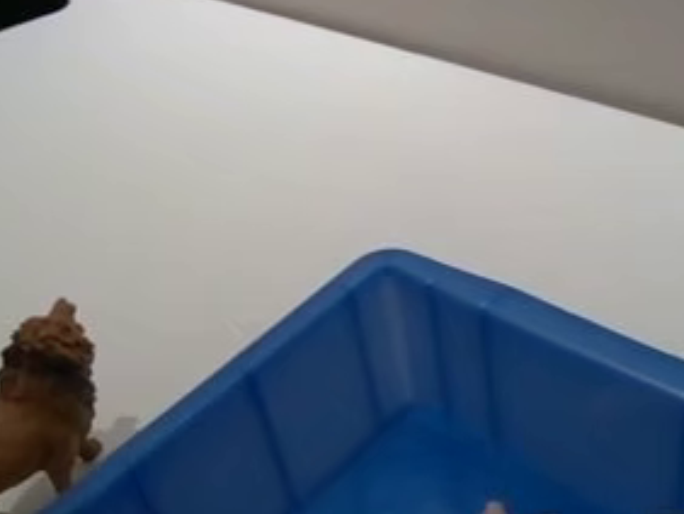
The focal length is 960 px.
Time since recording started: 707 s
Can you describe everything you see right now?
A blue plastic container with ribbed sides and a rounded corner fills the lower right of the view, and a small pinkish tip pokes in at the bottom edge. To its left is a brown, carved-looking animal figure, partly cut off by the edge of the image. Behind them is a plain white surface, with a grey area at the upper right and a dark shape in the upper left corner.

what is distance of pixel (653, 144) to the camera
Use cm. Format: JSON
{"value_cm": 48.7}

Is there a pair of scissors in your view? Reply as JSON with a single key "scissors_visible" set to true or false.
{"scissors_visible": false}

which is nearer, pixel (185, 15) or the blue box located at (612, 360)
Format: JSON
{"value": "blue box located at (612, 360)"}

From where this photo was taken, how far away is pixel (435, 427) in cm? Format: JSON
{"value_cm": 35.5}

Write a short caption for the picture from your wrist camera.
A brown animal figurine stands beside an open blue plastic bin on a white surface.

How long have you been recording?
707 seconds

